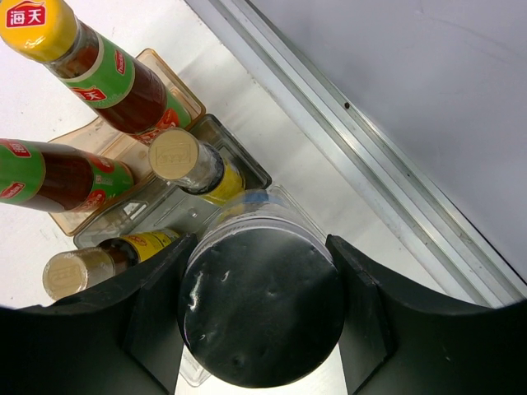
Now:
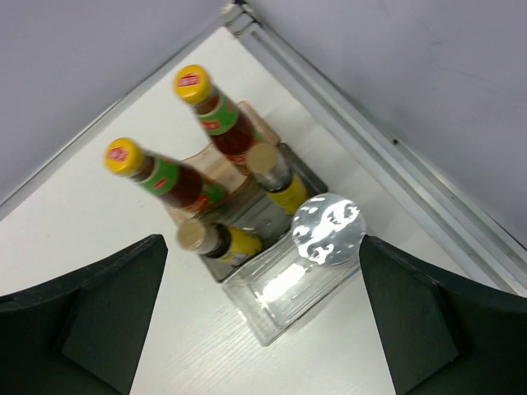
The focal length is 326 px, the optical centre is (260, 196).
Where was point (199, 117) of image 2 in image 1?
[66, 81]
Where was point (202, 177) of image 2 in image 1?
[93, 163]
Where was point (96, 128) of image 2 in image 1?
out of view
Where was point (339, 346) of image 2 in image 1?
hidden
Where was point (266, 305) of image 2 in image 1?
hidden
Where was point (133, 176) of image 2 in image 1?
out of view
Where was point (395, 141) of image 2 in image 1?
[347, 105]
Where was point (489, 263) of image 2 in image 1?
[445, 251]
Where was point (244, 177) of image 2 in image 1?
hidden
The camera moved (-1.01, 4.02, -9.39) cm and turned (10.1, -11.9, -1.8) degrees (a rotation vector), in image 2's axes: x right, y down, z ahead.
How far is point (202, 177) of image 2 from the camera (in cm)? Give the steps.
Same point in image 1: (93, 163)
Lens distortion: small
Without the rotation = (93, 163) rotated by (-10.1, 11.9, 1.8) degrees = (172, 217)
Parallax in y = 217 - 177 = 40 px
Pixels from centre = 217 - 196 = 21 px
Depth = (focal length × move down - pixels from centre × move ahead) / parallax = (326 × 4.02 - 21 × (-9.39)) / 40 = (1310.52 - (-197.19)) / 40 = 1507.71 / 40 = 37.7 cm
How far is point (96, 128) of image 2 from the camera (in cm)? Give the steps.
Same point in image 1: out of view, so can't triangulate
Depth by eye ≈ 55.7 cm
